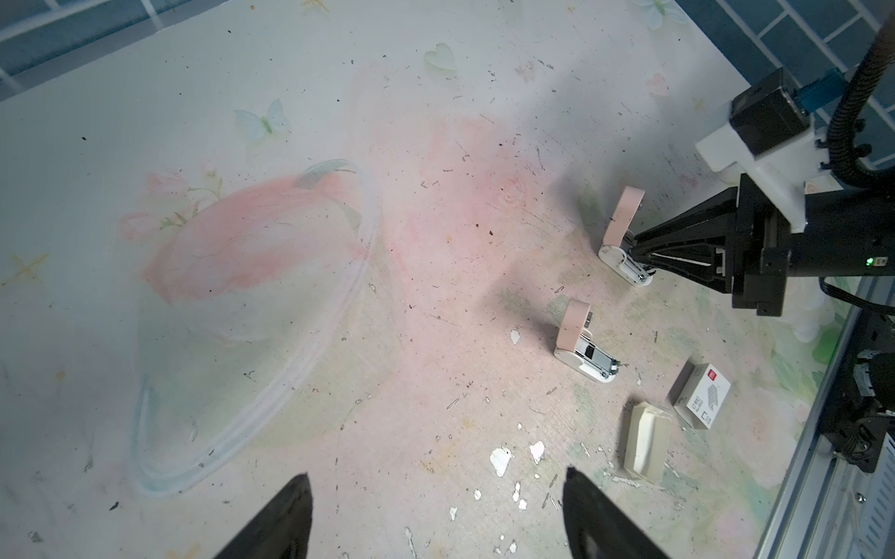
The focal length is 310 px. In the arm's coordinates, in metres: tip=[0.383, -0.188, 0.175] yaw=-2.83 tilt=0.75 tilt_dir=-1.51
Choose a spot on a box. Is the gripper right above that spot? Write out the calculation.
Box: at (706, 389)
Spot straight below the gripper: (386, 427)
Offset right in the picture ≈ 0.315 m
Offset up in the picture ≈ 0.026 m
Picture right, in the arm's axes = (cos(yaw), sin(yaw)) = (cos(-2.83), sin(-2.83)) = (-0.952, -0.307)
Picture up, in the arm's axes = (-sin(yaw), cos(yaw)) = (0.307, -0.952)
Move = offset right × picture right + offset up × picture up = 0.315 × (-0.952, -0.307) + 0.026 × (0.307, -0.952) = (-0.292, -0.121) m
Target = tip + move = (0.383, -0.188) + (-0.292, -0.121) = (0.091, -0.309) m
Distance to move = √((-0.292)² + (-0.121)²) = 0.316 m
Lined up (within 0.02 m)? 0.316 ≥ 0.02, so no
